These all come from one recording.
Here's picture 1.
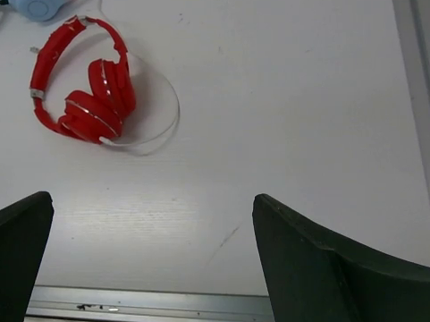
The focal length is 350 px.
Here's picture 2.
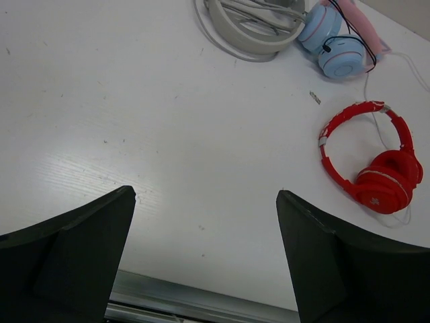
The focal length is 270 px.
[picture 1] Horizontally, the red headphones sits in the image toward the left.
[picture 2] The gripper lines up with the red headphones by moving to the right.
